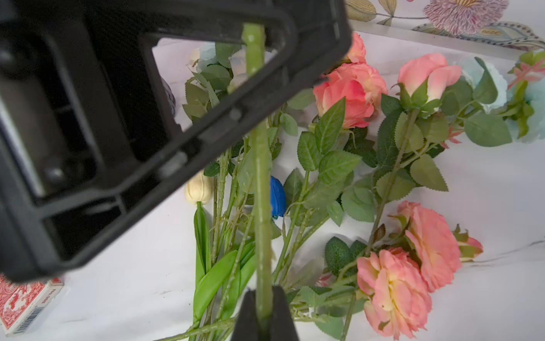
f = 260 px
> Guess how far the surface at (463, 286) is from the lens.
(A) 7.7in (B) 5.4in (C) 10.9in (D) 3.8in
C
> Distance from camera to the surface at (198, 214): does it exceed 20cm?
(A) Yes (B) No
A
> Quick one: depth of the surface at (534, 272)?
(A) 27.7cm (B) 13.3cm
A
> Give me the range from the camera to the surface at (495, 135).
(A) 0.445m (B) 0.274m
B
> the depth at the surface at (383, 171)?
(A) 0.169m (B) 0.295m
B
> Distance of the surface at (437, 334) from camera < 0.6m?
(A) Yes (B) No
A
